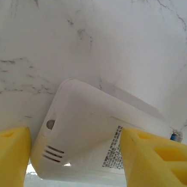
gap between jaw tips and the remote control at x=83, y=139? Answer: 0.8 centimetres.
